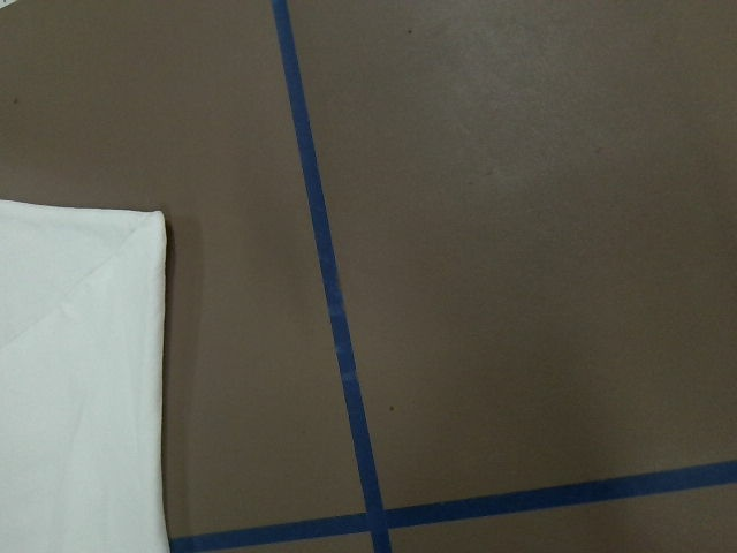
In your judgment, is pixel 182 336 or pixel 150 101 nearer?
pixel 182 336

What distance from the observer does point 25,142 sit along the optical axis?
38.6 centimetres

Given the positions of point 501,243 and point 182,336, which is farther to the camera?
point 182,336

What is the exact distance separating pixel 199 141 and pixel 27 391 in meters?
0.208

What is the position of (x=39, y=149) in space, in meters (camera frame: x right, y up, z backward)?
(-0.238, 0.090, -0.382)

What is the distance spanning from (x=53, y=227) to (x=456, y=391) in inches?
11.66

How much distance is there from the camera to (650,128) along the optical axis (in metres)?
0.271

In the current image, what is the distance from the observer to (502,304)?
0.283 meters

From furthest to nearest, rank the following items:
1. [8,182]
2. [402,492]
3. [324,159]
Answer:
[8,182] > [324,159] > [402,492]

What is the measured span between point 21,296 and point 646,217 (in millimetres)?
401

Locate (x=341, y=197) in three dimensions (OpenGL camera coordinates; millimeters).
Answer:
(-17, 46, -314)

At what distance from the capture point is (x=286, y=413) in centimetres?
31.1

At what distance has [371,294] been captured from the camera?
0.304m

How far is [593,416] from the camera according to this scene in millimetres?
266

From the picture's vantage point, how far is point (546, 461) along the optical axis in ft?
0.887

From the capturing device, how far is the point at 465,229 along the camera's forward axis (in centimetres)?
29.2

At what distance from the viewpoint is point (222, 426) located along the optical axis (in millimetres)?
322

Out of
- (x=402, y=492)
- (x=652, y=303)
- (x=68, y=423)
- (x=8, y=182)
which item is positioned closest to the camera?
(x=652, y=303)

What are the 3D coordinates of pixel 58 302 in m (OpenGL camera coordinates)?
(-0.213, -0.019, -0.363)

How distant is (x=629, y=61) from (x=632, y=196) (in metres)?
0.071

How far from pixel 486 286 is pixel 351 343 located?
0.082 meters

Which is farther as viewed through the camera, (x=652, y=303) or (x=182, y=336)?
(x=182, y=336)

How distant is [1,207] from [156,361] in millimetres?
177
